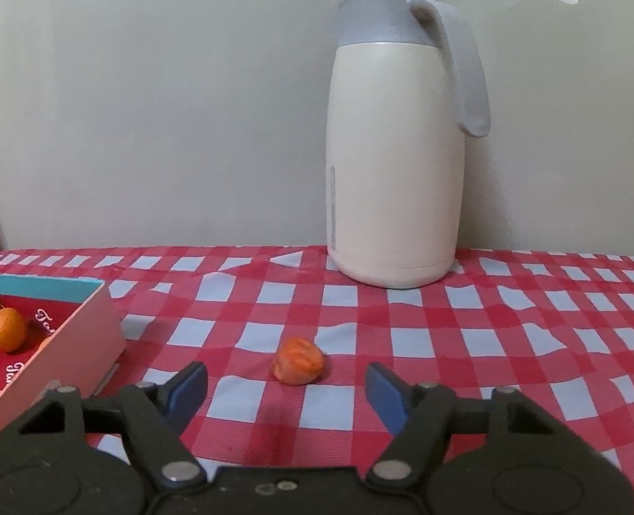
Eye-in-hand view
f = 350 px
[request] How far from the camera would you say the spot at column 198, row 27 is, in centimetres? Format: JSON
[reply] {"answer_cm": 34.3}
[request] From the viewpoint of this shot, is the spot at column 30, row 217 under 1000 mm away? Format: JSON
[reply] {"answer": true}
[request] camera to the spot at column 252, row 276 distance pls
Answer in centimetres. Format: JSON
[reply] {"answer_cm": 33.0}
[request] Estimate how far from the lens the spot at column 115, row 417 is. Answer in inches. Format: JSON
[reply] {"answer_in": 2.9}
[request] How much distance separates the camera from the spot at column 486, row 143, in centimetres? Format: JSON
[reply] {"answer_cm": 37.6}
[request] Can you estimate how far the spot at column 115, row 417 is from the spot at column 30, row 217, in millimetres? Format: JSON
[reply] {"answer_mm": 591}
